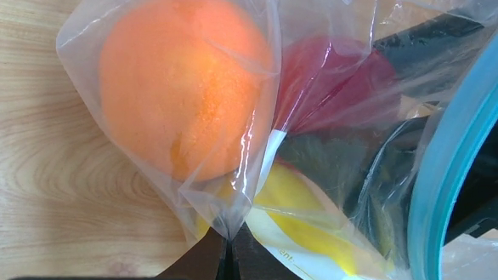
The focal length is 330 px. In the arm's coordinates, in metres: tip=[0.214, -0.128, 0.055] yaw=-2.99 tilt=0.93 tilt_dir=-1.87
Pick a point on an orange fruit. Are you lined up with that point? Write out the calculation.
Orange fruit: at (185, 61)
Spot straight below the gripper: (187, 205)
Error right in the image ≈ -0.025 m
Error up in the image ≈ 0.064 m
Image right, in the arm's axes = (cos(yaw), sin(yaw)) = (cos(-2.99), sin(-2.99)) = (-0.989, -0.151)
Image up, in the arm's axes = (-sin(yaw), cos(yaw)) = (0.151, -0.989)
Move = error right × image right + error up × image up = -0.025 × (-0.989, -0.151) + 0.064 × (0.151, -0.989) = (0.034, -0.060) m
New position = tip + move = (0.214, -0.128) + (0.034, -0.060) = (0.248, -0.188) m
Distance to move = √(0.034² + (-0.060)²) = 0.069 m
Lined up (within 0.02 m)? 0.069 ≥ 0.02, so no
